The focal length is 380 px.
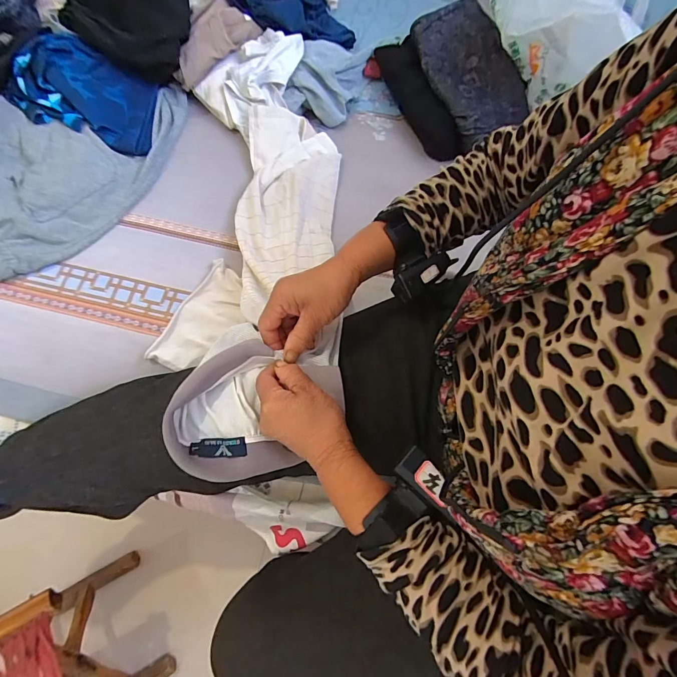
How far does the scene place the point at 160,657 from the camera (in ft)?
2.758

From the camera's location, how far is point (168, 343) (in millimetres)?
558

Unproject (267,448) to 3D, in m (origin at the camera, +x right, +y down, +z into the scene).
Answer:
(-0.072, 0.112, 0.384)

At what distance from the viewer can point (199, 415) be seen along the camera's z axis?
1.307 ft

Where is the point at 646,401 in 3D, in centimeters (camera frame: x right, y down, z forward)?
(15.7, 3.2, 19.3)

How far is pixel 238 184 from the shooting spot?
69.0cm

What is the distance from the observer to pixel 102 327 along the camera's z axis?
22.64 inches

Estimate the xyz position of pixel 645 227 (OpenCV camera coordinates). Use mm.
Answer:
(167, -60, 206)

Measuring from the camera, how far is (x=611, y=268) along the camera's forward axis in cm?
22.4

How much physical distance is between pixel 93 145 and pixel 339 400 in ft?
2.025

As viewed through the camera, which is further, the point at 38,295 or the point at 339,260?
the point at 38,295

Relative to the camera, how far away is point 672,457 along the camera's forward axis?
0.170 metres

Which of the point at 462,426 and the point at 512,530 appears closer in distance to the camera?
the point at 512,530

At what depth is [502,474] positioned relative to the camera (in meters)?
0.261

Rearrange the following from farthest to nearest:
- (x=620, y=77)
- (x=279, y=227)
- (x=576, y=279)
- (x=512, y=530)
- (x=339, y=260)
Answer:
(x=279, y=227)
(x=339, y=260)
(x=620, y=77)
(x=576, y=279)
(x=512, y=530)

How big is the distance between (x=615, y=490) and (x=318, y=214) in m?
0.537

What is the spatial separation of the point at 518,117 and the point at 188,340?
0.655m

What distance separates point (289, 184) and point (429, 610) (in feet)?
1.891

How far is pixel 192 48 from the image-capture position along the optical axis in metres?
0.661

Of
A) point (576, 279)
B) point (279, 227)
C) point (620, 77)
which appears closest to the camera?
point (576, 279)

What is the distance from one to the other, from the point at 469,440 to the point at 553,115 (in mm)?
283

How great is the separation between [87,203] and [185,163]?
17.4 centimetres

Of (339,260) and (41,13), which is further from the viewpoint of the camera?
(41,13)
